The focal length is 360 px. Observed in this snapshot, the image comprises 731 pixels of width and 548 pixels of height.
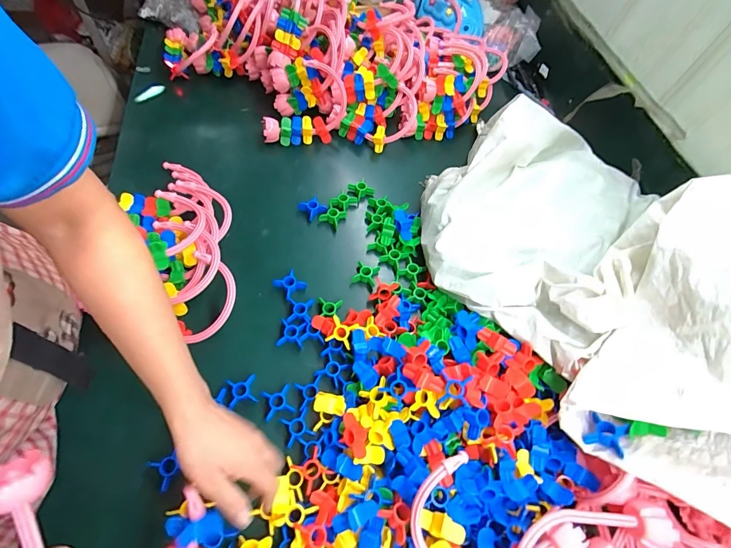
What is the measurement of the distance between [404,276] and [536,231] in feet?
0.746

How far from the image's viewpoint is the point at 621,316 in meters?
0.448

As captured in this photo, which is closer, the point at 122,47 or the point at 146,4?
the point at 146,4

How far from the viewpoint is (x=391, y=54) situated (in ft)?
2.767

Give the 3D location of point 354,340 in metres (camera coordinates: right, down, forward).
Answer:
(-0.016, 0.100, 0.545)

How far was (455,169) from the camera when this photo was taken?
2.209 feet

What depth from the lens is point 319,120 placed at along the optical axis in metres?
0.790

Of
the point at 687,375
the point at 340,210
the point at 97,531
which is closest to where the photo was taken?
the point at 687,375

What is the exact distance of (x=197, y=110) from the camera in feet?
2.805

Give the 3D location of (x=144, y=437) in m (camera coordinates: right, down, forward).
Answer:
(-0.320, 0.238, 0.520)

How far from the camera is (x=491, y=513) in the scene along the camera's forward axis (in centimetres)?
44.4

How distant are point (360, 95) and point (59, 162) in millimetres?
658

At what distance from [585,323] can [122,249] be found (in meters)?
0.531

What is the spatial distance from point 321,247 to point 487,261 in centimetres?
30.0

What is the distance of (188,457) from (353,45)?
2.739ft

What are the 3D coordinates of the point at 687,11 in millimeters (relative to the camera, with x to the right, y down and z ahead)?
(548, -447, 611)

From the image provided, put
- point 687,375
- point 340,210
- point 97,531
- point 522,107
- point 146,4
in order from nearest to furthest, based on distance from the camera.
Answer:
point 687,375, point 97,531, point 522,107, point 340,210, point 146,4

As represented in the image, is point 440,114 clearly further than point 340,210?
Yes

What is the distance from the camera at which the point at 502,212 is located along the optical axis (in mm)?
584

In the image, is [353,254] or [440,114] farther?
[440,114]

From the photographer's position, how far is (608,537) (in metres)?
0.427

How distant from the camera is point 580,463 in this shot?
478mm

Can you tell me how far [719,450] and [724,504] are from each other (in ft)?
0.189
